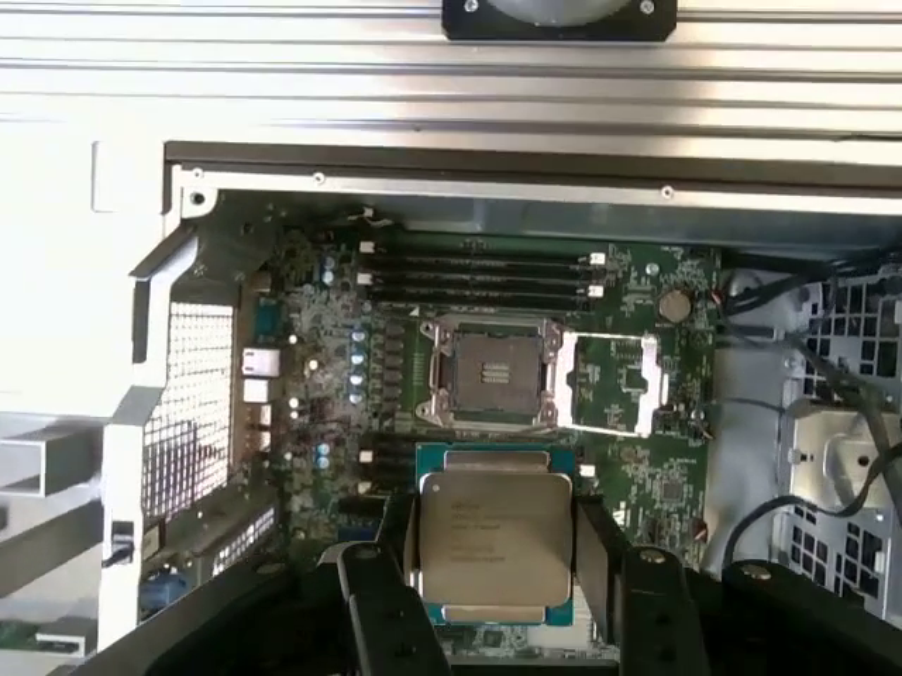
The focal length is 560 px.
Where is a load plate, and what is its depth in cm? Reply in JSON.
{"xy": [615, 387], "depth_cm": 37.0}
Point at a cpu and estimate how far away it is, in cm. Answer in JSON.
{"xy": [496, 541], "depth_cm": 15.7}
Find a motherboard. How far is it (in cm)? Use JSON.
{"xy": [634, 465], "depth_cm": 37.2}
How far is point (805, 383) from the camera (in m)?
0.36
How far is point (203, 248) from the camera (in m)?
0.25
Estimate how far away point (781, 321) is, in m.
0.38
